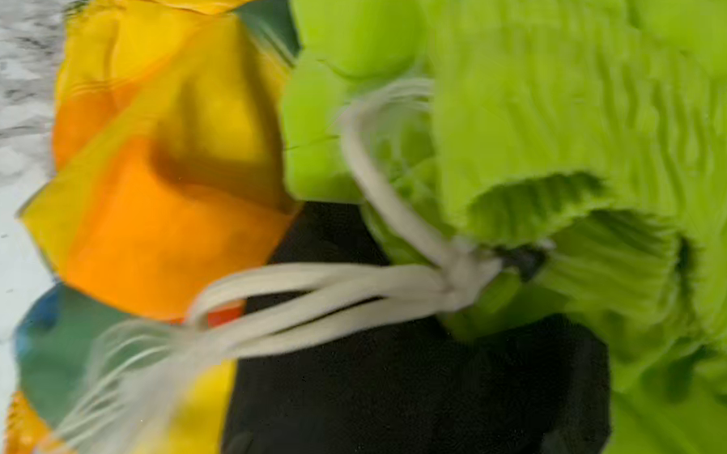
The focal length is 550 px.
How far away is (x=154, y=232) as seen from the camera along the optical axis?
17.6 cm

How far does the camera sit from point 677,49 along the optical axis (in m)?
0.11

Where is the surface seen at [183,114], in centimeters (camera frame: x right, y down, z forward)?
(-6.0, -3.6, 18.7)

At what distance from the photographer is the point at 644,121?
105 mm

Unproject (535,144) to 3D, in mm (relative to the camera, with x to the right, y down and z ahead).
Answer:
(34, -15, 103)

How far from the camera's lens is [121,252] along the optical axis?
0.18 meters

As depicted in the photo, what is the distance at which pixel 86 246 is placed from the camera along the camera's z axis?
17.8 cm

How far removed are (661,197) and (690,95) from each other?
0.02 metres

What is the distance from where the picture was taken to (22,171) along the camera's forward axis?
0.28m

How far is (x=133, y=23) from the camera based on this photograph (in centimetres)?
27.0

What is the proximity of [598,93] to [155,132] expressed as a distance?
5.42 inches

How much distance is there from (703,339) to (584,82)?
0.225 feet

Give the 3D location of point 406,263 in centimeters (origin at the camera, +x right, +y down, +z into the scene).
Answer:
(1.0, 0.7, 12.5)

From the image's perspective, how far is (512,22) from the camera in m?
0.11

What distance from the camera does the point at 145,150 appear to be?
0.18 m
